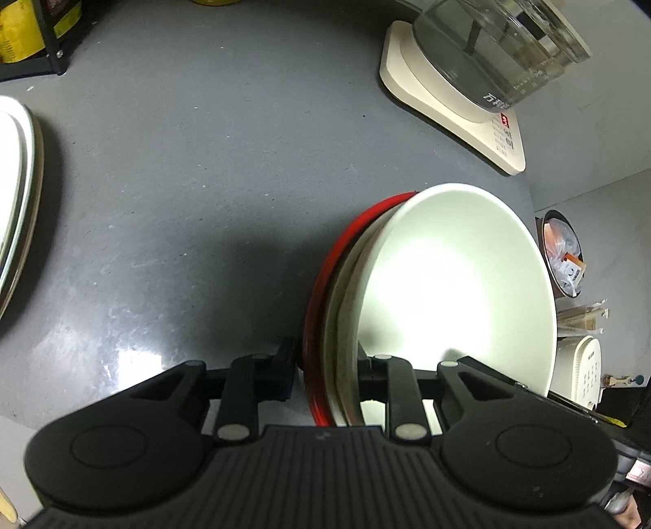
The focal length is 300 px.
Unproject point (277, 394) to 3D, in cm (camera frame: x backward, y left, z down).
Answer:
(-10.4, 1.6, 4.5)

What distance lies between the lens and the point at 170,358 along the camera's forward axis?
16.9 centimetres

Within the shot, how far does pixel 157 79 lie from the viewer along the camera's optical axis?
18.8 cm

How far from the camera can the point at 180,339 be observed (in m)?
0.17

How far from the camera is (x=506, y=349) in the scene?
0.17m

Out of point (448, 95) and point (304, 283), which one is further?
point (448, 95)

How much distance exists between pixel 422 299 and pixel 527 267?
0.239 feet

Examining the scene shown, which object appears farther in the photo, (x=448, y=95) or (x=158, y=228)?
(x=448, y=95)

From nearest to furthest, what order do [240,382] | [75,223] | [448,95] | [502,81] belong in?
[240,382], [75,223], [502,81], [448,95]

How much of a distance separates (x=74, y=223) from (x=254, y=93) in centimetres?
17.5

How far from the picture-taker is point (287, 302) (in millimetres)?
202

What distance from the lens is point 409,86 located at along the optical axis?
0.824ft

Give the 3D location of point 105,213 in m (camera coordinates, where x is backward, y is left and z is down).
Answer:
(-0.164, 0.147, -0.041)

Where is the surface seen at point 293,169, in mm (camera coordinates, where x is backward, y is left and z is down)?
(-219, 22, -78)

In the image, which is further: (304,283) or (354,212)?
(354,212)

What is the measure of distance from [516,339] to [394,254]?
0.338 feet

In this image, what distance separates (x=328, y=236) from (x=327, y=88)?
14.7cm

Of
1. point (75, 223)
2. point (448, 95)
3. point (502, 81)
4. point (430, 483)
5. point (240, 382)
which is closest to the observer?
point (430, 483)

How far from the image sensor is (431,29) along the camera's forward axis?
0.696 feet

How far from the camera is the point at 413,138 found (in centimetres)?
27.1

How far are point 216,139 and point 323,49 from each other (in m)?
0.16

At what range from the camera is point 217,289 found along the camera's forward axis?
186 mm

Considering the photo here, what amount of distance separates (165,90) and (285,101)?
0.342 feet
